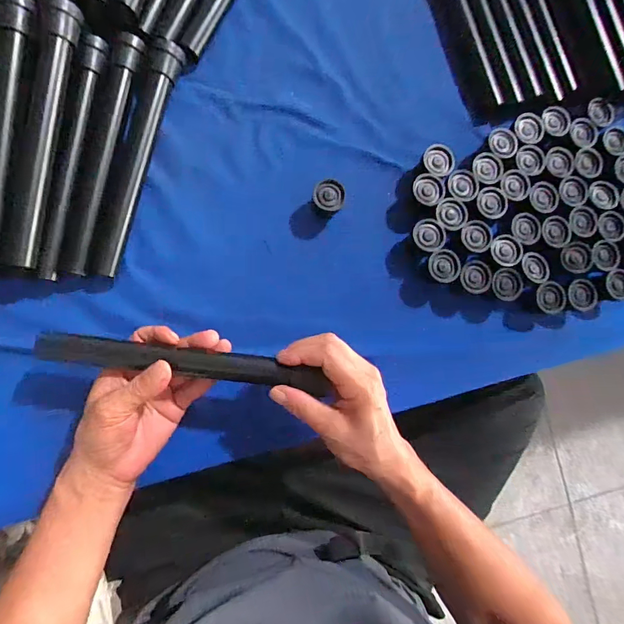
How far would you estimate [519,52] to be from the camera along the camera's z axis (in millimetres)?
458

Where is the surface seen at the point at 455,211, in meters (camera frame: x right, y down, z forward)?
(0.154, -0.107, 0.416)

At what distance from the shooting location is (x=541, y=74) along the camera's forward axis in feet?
1.477

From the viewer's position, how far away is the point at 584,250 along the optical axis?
16.78 inches

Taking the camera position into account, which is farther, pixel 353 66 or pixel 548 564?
pixel 548 564

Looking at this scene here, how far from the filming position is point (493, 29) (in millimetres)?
462

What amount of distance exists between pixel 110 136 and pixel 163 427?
0.956 ft

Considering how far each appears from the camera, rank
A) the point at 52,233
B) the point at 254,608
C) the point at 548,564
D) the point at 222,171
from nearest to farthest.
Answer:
the point at 254,608 → the point at 52,233 → the point at 222,171 → the point at 548,564

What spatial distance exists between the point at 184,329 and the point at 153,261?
0.250 feet

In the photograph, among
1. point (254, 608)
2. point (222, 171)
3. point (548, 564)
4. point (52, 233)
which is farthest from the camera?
point (548, 564)

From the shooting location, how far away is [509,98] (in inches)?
17.39

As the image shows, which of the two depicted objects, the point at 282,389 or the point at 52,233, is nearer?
the point at 282,389

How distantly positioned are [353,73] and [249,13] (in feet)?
0.437

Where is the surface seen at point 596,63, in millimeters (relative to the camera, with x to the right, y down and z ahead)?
(321, -280, 438)

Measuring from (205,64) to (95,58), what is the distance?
0.107 meters

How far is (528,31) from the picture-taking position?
0.464 metres

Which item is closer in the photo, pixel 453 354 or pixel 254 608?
pixel 254 608

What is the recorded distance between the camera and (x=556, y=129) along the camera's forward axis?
0.435 metres

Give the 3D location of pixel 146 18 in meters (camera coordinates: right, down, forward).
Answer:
(-0.174, -0.307, 0.407)

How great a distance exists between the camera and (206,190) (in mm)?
419

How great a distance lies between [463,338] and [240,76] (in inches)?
14.97

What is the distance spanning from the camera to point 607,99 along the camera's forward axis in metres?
0.429

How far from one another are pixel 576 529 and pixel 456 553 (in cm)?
114.6
